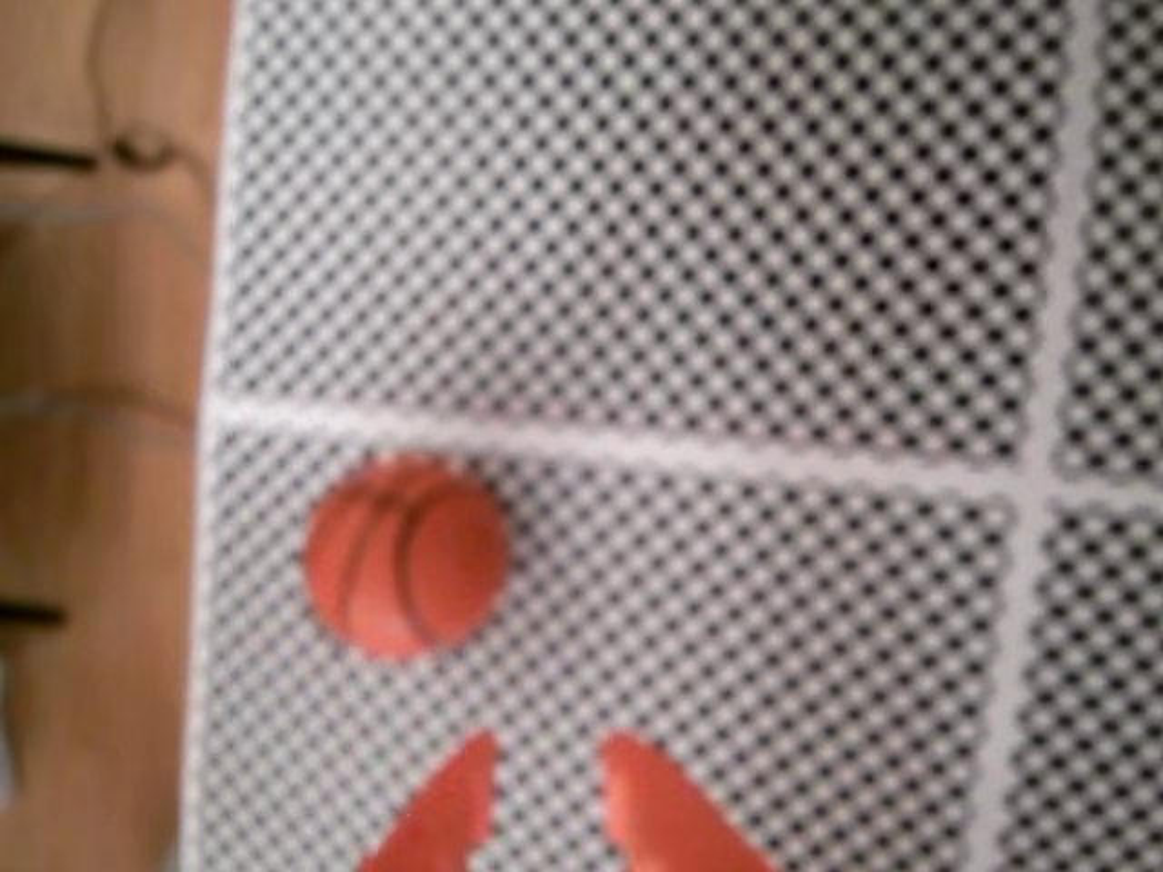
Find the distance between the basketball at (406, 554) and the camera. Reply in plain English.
The camera is 0.16 metres from the basketball at (406, 554).
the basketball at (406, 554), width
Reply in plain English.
My estimate is 0.05 metres.
